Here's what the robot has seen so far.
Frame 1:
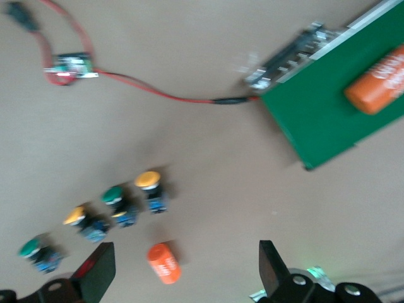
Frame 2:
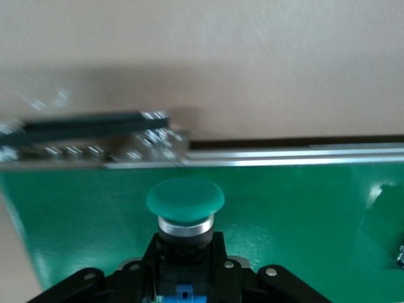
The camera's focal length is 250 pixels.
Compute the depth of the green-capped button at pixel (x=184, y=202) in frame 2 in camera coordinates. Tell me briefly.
Roughly 12 cm.
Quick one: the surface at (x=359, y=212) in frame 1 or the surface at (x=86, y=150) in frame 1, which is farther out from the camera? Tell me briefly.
The surface at (x=359, y=212) in frame 1, I'd say.
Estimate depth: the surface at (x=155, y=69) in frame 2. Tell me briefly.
Maybe 20 cm.
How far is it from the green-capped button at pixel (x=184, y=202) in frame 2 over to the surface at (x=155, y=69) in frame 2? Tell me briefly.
It comes to 13 cm.
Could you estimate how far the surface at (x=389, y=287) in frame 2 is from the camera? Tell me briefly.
I'd say 22 cm.
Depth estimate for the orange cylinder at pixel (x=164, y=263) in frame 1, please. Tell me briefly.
The depth is 51 cm.
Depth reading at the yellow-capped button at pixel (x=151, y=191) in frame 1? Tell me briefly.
That's 44 cm.
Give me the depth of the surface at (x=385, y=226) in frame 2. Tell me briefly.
The depth is 19 cm.
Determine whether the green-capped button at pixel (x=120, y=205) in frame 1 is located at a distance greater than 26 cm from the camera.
Yep.
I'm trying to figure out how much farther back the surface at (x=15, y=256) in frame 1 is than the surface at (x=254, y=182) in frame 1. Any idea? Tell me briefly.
8 cm.
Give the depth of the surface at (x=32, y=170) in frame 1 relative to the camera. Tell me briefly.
About 45 cm from the camera.
